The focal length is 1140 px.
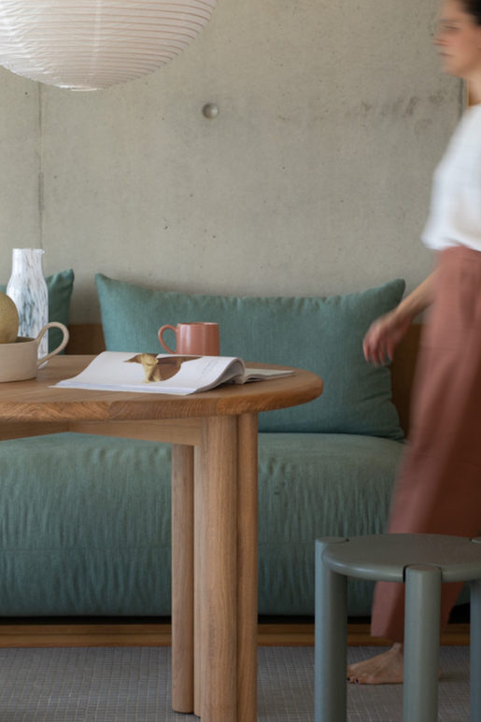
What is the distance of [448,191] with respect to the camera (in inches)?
94.6

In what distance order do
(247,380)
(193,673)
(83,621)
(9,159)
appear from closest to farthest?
(247,380), (193,673), (83,621), (9,159)

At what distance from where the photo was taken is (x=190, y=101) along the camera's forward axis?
3.75 meters

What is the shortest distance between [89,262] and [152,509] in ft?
3.99

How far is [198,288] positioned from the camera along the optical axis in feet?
12.5

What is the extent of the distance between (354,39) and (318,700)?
2.32m

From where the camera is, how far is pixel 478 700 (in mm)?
2184

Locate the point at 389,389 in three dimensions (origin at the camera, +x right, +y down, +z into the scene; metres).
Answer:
(0.46, 0.09, 3.49)

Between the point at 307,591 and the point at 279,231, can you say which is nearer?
the point at 307,591

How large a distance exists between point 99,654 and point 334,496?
2.31 ft

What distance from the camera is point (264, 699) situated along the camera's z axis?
2.57m

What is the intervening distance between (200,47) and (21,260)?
1.40 metres

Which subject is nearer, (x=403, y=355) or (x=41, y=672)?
(x=41, y=672)

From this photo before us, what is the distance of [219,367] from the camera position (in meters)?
2.01

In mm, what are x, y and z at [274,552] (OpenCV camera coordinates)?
(82, 468, 2820)

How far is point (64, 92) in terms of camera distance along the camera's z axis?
3.72 meters

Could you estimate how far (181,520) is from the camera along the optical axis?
2441 millimetres

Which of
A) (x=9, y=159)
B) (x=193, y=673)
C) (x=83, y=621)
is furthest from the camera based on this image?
(x=9, y=159)

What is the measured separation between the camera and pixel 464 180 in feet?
7.79

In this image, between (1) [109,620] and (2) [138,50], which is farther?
(1) [109,620]

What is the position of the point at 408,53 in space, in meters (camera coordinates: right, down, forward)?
(0.56, -1.01, 3.75)

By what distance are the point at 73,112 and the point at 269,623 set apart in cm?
179

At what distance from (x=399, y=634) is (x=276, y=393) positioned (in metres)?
0.74
